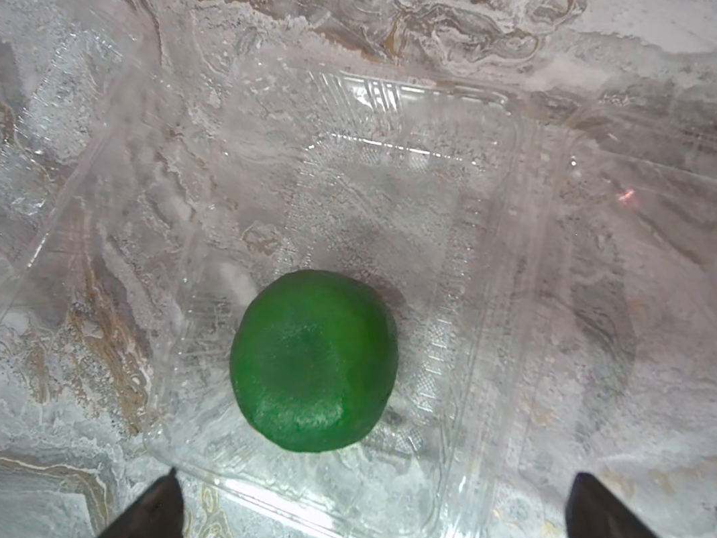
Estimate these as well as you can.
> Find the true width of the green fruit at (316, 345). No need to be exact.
7 cm
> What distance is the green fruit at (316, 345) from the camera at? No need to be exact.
17 cm
